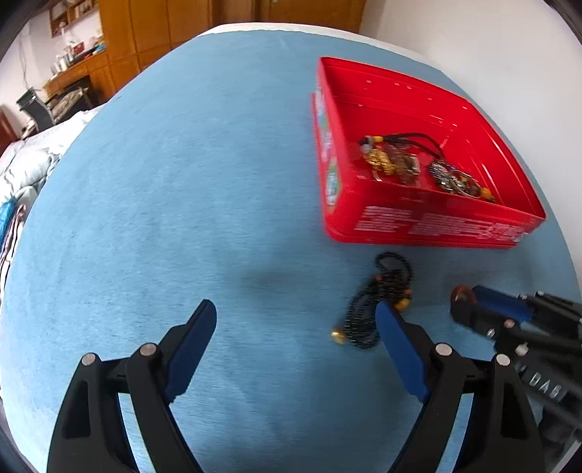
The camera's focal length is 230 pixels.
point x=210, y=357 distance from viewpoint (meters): 0.120
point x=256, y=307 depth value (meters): 0.138
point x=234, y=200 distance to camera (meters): 0.178
